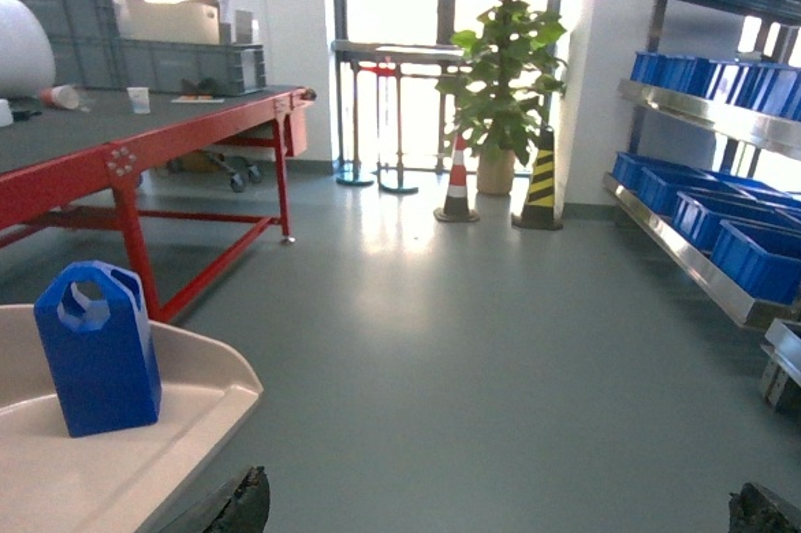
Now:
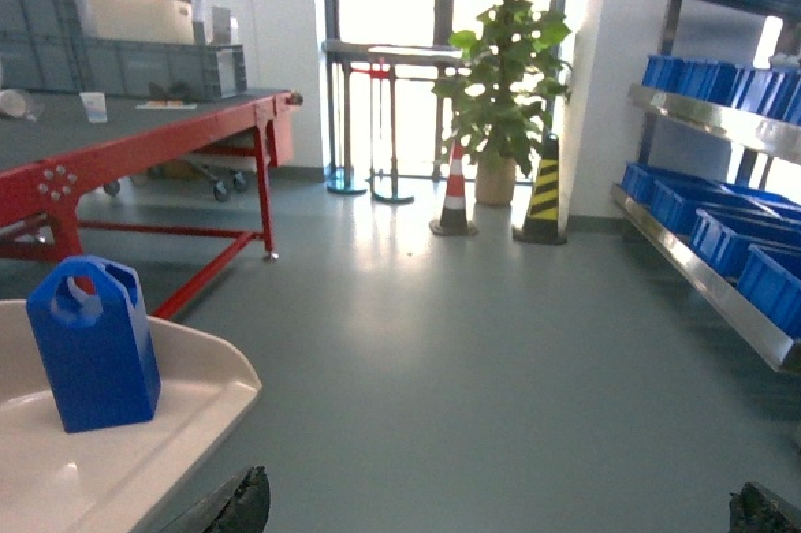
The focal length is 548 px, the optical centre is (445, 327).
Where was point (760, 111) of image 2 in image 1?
[729, 101]
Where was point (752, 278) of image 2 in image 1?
[723, 249]
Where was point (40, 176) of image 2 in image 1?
[109, 155]
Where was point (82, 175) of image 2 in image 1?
[139, 156]
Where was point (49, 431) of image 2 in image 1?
moved
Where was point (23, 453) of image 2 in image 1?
moved
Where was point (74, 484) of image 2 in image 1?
moved
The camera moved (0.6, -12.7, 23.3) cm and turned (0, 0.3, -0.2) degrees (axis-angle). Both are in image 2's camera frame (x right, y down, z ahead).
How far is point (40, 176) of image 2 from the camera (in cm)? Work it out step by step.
Same point in image 1: (109, 155)
Lens distortion: small
Without the rotation = (109, 155) rotated by (0, -0.3, 0.2) degrees = (106, 153)
Parallax in x = 106 - 40 = 66 px
Pixels from centre = 106 - 445 = -339 px
Depth = (focal length · move right - pixels from centre · move ahead) / parallax = (548 · 0.6 - (-339) · 23.3) / 66 = (328.8 - (-7898.7)) / 66 = 8227.5 / 66 = 124.7 cm
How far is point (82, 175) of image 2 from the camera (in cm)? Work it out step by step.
Same point in image 1: (139, 156)
Lens distortion: small
Without the rotation = (139, 156) rotated by (0, -0.3, 0.2) degrees = (136, 154)
Parallax in x = 136 - 82 = 54 px
Pixels from centre = 136 - 445 = -309 px
Depth = (focal length · move right - pixels from centre · move ahead) / parallax = (548 · 0.6 - (-309) · 23.3) / 54 = (328.8 - (-7199.7)) / 54 = 7528.5 / 54 = 139.4 cm
